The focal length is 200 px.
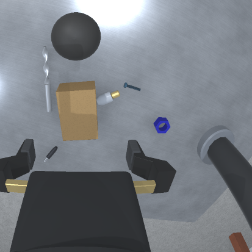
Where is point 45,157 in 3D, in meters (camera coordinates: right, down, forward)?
(-0.156, 0.063, 0.363)

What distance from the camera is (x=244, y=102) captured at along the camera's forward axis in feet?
1.24

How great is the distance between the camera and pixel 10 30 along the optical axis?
0.24m

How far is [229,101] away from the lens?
36.9 cm

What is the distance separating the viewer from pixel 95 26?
8.83 inches

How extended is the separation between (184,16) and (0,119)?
0.36m

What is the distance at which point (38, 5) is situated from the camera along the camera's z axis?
0.23 metres

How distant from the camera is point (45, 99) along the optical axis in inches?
12.08

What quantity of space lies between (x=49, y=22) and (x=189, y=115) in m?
0.29

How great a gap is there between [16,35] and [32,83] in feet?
0.28

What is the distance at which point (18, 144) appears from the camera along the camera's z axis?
0.34 meters

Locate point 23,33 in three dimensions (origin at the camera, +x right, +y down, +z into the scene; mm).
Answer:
(-150, -142, 249)

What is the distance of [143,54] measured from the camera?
0.980ft

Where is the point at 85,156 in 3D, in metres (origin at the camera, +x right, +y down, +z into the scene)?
(-0.078, 0.058, 0.375)

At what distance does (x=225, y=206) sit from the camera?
6.638ft
